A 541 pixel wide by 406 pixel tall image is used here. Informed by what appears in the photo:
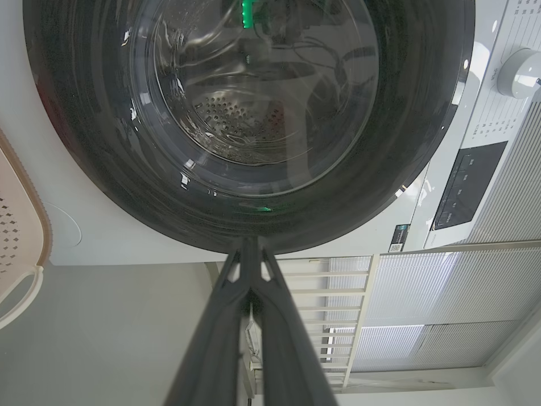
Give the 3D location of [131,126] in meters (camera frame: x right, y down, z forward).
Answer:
(-0.185, -0.101, 0.360)

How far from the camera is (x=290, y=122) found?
40.8cm

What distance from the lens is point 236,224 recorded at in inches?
17.89

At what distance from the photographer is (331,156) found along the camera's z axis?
414mm

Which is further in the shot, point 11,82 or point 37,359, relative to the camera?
point 37,359

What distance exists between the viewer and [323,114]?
1.294ft

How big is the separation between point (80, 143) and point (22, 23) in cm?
15.5

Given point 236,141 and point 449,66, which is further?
point 236,141

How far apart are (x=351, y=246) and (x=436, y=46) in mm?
308

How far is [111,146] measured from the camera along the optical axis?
1.190 feet

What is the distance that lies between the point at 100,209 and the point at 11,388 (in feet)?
1.20

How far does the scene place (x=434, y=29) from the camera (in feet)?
0.94

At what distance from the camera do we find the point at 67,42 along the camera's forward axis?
0.30 m

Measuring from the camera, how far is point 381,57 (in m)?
0.33

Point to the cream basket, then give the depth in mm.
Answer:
(3, 225), 383 mm

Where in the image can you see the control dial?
(520, 71)

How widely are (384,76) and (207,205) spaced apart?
0.30m

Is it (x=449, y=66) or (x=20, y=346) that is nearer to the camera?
(x=449, y=66)

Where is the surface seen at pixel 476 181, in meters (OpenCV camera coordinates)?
(0.312, -0.032, 0.422)
